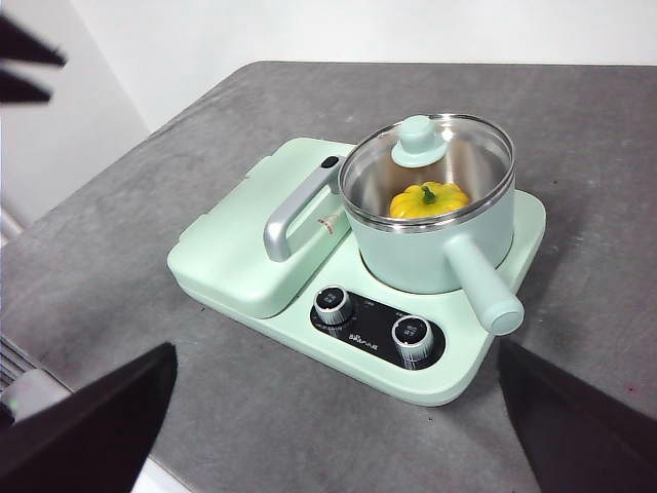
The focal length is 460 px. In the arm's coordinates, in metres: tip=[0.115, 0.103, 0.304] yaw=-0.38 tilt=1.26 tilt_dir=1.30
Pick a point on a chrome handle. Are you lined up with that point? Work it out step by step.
Chrome handle: at (293, 211)
Spot straight below the gripper: below the image
Error right in the image ≈ -0.095 m
Error up in the image ≈ 0.300 m
Image right, in the arm's axes = (cos(yaw), sin(yaw)) = (cos(-0.38), sin(-0.38)) = (0.929, -0.371)
Image up, in the arm's axes = (-sin(yaw), cos(yaw)) = (0.371, 0.929)
Move = error right × image right + error up × image up = -0.095 × (0.929, -0.371) + 0.300 × (0.371, 0.929) = (0.023, 0.314) m
Target = tip + move = (0.115, 0.103) + (0.023, 0.314) = (0.138, 0.417) m
Length of the move = √(0.023² + 0.314²) = 0.315 m
Lined up (within 0.02 m)? 0.315 ≥ 0.02, so no
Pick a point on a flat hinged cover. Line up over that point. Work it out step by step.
Flat hinged cover: at (241, 252)
Spot straight below the gripper: below the image
Error right in the image ≈ -0.163 m
Error up in the image ≈ 0.292 m
Image right, in the arm's axes = (cos(yaw), sin(yaw)) = (cos(-0.38), sin(-0.38)) = (0.929, -0.371)
Image up, in the arm's axes = (-sin(yaw), cos(yaw)) = (0.371, 0.929)
Move = error right × image right + error up × image up = -0.163 × (0.929, -0.371) + 0.292 × (0.371, 0.929) = (-0.043, 0.332) m
Target = tip + move = (0.115, 0.103) + (-0.043, 0.332) = (0.072, 0.435) m
Length of the move = √((-0.043)² + 0.332²) = 0.335 m
Lined up before the move (within 0.02 m)? 0.335 ≥ 0.02, so no
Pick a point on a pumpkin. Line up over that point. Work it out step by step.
Pumpkin: at (430, 200)
Spot straight below the gripper: below the image
Error right in the image ≈ 0.038 m
Error up in the image ≈ 0.275 m
Image right, in the arm's axes = (cos(yaw), sin(yaw)) = (cos(-0.38), sin(-0.38)) = (0.929, -0.371)
Image up, in the arm's axes = (-sin(yaw), cos(yaw)) = (0.371, 0.929)
Move = error right × image right + error up × image up = 0.038 × (0.929, -0.371) + 0.275 × (0.371, 0.929) = (0.137, 0.241) m
Target = tip + move = (0.115, 0.103) + (0.137, 0.241) = (0.252, 0.344) m
Length of the move = √(0.137² + 0.241²) = 0.277 m
Lined up before the move (within 0.02 m)? 0.277 ≥ 0.02, so no
